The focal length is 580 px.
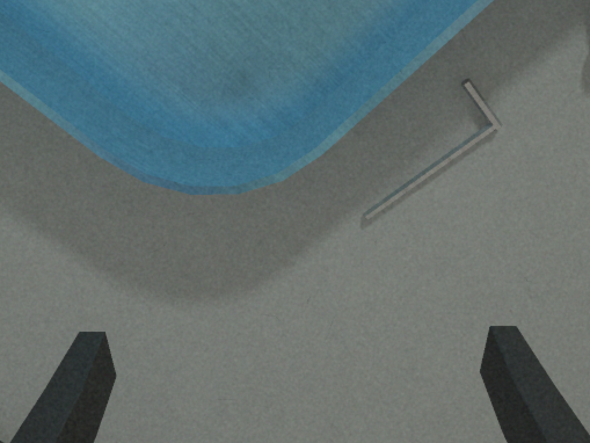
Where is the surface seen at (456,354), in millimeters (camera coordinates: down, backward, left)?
(65, -283, -79)

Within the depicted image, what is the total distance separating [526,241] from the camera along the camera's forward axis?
0.817ft

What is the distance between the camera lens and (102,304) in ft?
0.86

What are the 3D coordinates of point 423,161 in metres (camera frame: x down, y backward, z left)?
(-0.023, -0.229, -0.050)

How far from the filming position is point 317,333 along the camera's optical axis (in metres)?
0.28

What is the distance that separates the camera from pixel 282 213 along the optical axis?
24.0 centimetres

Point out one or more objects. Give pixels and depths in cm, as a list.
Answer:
- hex key [449, 155]: 22.4 cm

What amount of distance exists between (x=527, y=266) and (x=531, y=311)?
27mm

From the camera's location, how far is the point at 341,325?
0.27 m

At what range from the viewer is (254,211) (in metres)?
0.24

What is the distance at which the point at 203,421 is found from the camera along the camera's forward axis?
30.6cm

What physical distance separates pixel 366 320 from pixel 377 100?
0.407 ft

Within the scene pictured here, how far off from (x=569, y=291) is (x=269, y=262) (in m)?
0.14

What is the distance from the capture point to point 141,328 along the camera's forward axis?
0.890 ft

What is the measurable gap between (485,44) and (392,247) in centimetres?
8.8
